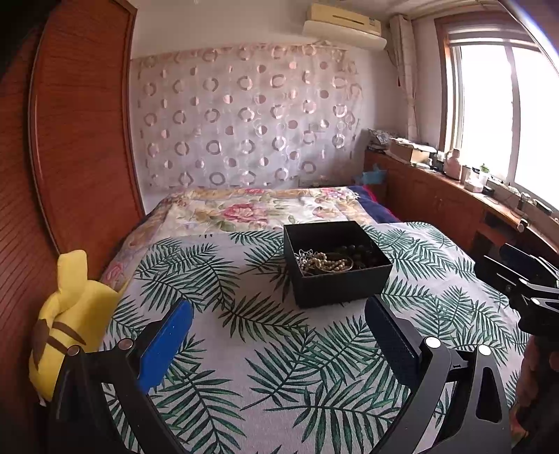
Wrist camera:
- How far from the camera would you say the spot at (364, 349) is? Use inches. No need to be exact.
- Roughly 8 inches from the viewpoint.
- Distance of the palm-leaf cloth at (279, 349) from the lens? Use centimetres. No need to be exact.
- I'd say 22 centimetres.
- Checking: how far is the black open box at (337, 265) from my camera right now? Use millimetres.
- It's 304 millimetres away.
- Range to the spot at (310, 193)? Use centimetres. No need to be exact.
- About 144 centimetres from the camera.
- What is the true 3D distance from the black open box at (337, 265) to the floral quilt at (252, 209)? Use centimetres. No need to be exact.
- Just about 99 centimetres.
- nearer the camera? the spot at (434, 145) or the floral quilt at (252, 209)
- The floral quilt at (252, 209) is nearer the lens.
